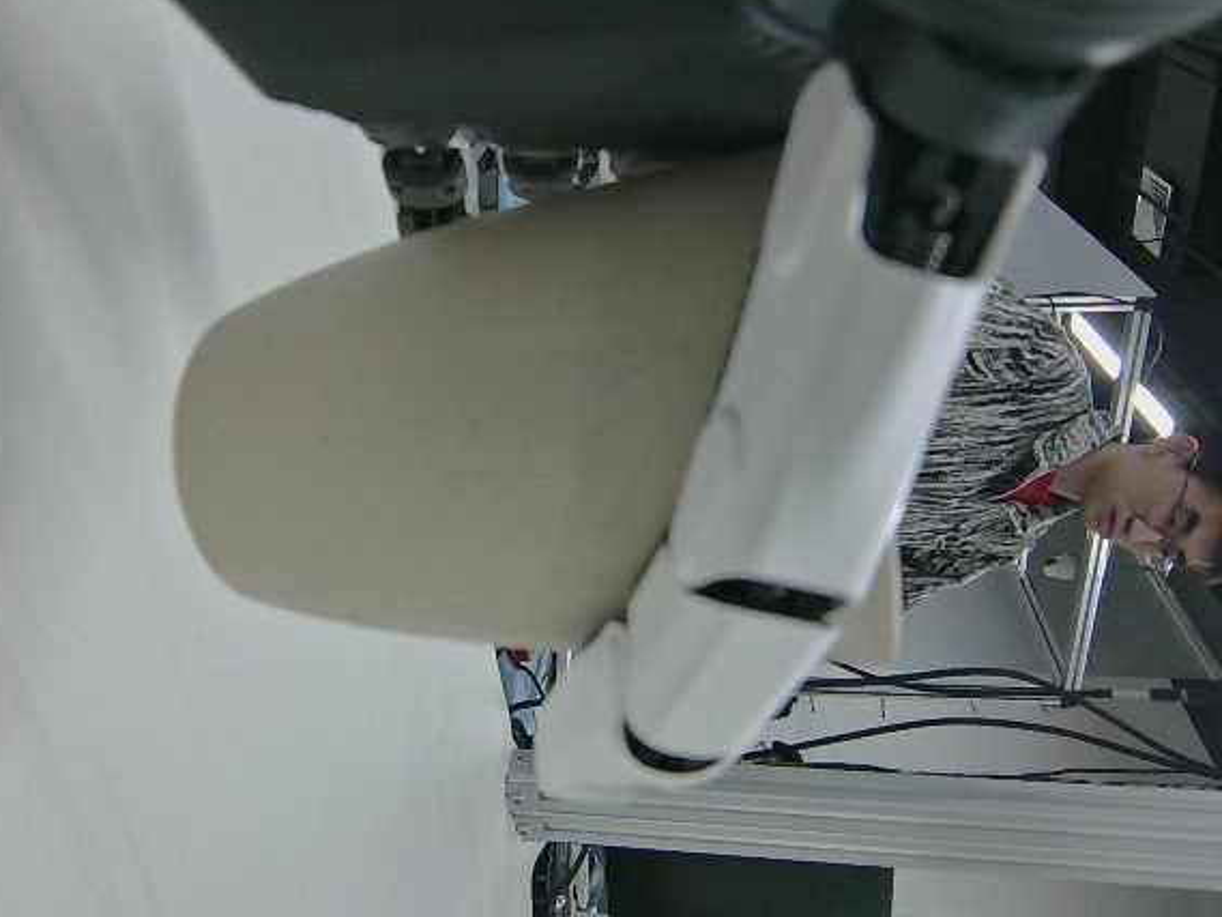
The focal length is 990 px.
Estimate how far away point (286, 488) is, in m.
0.130
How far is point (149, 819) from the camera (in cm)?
28.9
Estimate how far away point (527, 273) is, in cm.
11.9
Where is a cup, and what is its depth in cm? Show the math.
Position in the image: (473, 469)
Endpoints: (455, 226), (560, 647)
Span in the image = √((560 − 455)² + (647 − 226)²) = 434 px
Actual span ≈ 5.5 cm
Distance from the camera = focal length × actual span / span in the image = 990 × 5.5 / 434 = 12.5 cm
